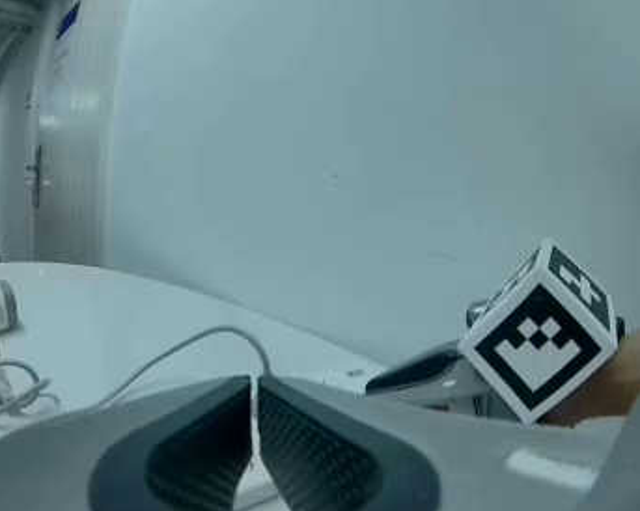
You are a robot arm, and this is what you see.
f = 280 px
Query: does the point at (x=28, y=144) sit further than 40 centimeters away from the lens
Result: yes
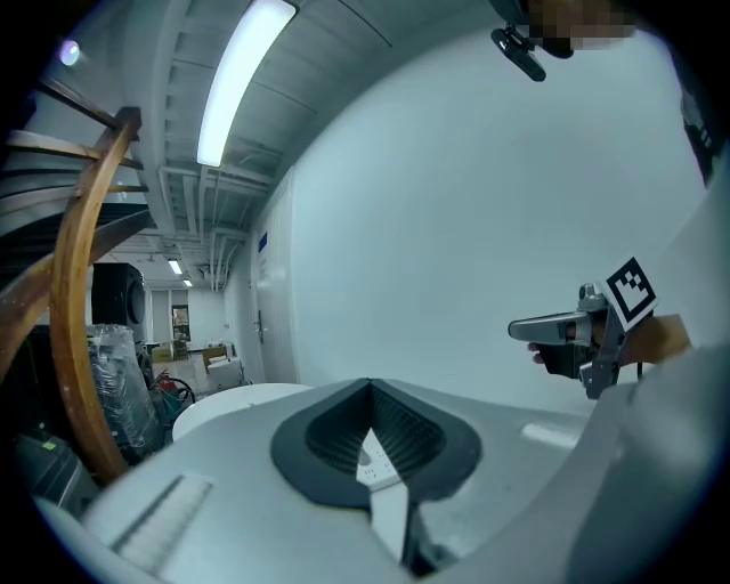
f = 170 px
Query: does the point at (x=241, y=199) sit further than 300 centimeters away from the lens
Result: no
